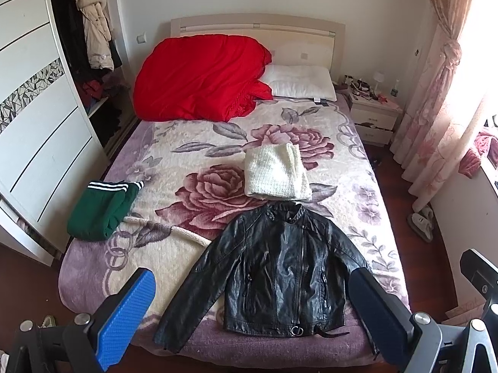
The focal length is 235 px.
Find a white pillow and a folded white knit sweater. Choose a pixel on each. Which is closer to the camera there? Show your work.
White pillow: at (301, 81), depth ≈ 142.7 cm
Folded white knit sweater: at (277, 172), depth ≈ 87.0 cm
Compare the depths: 87.0 < 142.7
Closer: folded white knit sweater
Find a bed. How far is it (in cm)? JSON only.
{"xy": [158, 155], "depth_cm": 107.5}
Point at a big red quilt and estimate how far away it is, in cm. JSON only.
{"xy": [200, 77], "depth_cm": 117.2}
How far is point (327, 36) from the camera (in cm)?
131.2
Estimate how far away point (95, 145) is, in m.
1.341
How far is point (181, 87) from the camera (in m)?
1.177
